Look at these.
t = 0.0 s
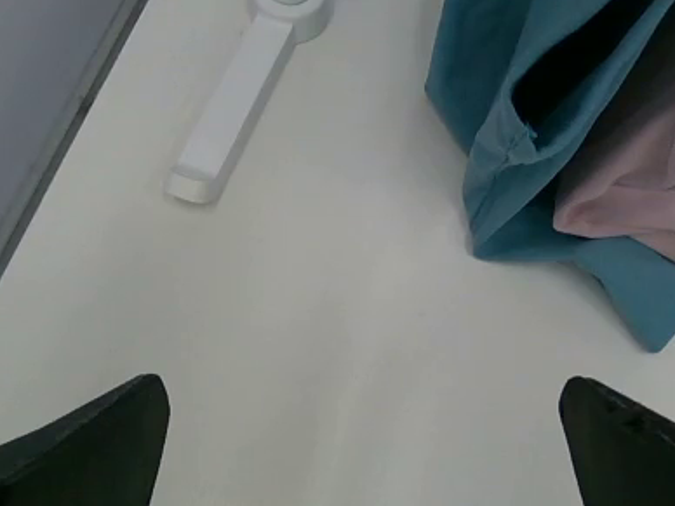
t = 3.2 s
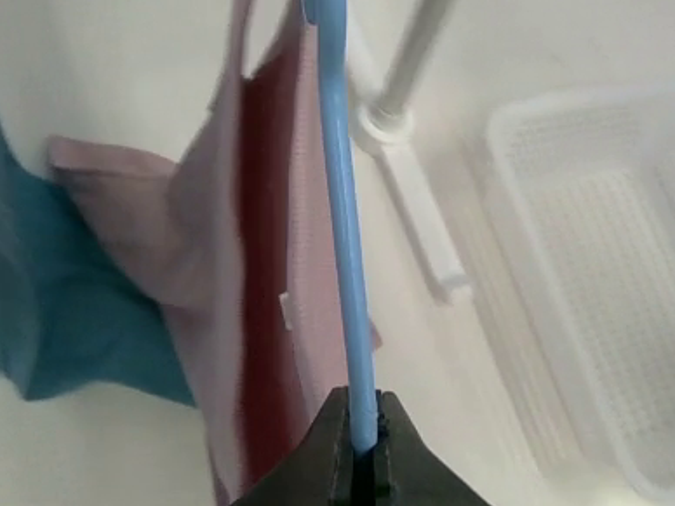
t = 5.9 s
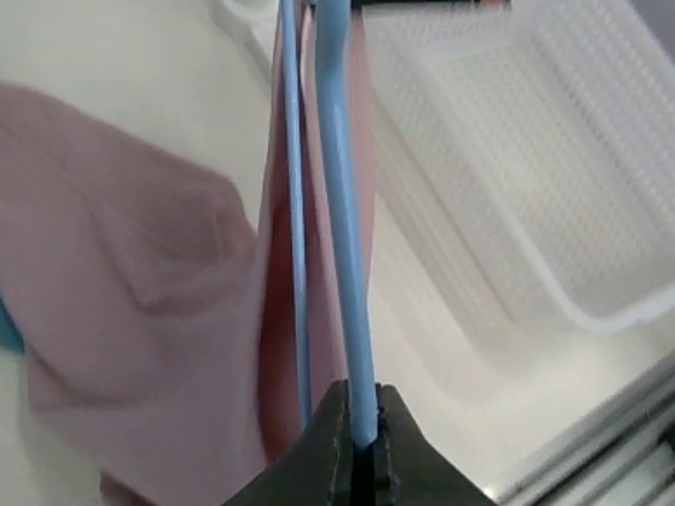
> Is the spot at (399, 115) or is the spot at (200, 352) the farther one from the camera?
It's the spot at (399, 115).
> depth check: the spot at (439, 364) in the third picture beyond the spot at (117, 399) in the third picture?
Yes.
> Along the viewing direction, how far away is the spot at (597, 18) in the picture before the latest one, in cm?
78.0 cm or so.
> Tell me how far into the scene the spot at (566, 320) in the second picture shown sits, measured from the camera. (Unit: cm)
The depth is 50.1 cm.
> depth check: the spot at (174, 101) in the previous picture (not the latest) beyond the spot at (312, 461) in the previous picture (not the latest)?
Yes.
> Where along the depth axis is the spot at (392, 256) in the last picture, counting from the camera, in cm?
It's roughly 55.5 cm from the lens.
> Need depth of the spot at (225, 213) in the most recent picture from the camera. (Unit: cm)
51.9 cm, roughly.
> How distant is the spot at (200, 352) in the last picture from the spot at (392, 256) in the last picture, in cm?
Looks like 17.6 cm.
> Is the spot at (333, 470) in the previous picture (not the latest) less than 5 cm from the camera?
No.
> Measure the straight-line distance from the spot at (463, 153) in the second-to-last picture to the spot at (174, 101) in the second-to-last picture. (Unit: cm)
My estimate is 27.3 cm.
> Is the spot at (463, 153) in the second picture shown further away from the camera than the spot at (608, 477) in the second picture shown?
Yes.
